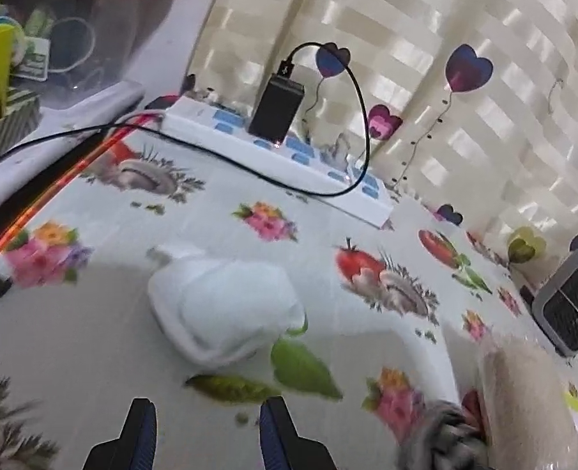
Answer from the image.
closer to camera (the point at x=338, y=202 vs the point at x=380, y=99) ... The point at x=338, y=202.
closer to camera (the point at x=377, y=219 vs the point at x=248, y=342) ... The point at x=248, y=342.
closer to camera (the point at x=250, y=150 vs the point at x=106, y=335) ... The point at x=106, y=335.
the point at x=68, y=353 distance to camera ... 16.2 cm.
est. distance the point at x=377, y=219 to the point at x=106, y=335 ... 31.5 cm.
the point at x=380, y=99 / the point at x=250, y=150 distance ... 21.0 cm.
